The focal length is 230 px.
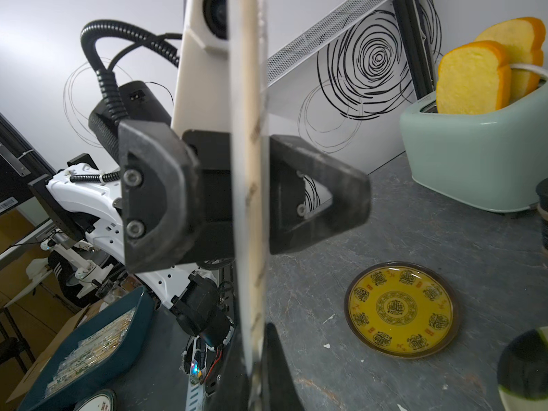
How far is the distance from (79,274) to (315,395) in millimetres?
1263

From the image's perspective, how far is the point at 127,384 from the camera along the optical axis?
0.52 metres

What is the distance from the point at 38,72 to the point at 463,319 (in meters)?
0.94

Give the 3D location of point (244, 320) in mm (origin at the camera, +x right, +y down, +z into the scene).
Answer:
(-10, 35, 75)

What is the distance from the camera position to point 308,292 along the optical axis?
48.0cm

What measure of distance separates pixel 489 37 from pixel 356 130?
36.7 centimetres

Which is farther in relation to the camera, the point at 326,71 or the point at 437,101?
the point at 326,71

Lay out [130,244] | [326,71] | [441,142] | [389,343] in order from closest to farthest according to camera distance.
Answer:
[130,244] → [389,343] → [441,142] → [326,71]

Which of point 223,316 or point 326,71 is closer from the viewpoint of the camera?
point 223,316

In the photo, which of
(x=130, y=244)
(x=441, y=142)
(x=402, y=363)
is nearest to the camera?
(x=130, y=244)

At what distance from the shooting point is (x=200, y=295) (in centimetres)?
42.7

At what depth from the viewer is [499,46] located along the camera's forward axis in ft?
1.10

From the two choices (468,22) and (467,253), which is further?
(468,22)

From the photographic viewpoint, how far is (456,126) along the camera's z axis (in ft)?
1.25

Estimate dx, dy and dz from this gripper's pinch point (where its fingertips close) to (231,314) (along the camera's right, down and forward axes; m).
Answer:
(-0.093, 0.184, 0.427)

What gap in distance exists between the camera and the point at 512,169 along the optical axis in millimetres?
355

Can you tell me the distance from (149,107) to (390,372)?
1.314 feet

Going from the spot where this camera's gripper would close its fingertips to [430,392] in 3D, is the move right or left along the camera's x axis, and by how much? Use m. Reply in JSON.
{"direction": "right", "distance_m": 0.189}

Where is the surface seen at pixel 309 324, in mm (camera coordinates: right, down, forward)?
(63, 201, 423)

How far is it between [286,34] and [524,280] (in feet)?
2.08

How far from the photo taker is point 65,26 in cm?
49.0

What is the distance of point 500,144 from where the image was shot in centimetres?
34.6

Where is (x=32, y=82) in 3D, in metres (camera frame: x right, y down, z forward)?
(-0.589, -0.280, 0.509)

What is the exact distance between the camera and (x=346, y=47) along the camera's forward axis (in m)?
0.65

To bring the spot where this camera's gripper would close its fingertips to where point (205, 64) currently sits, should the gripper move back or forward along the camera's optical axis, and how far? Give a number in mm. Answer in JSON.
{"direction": "forward", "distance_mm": 31}

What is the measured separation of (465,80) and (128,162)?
0.48 metres

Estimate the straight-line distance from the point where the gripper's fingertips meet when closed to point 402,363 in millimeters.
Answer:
318
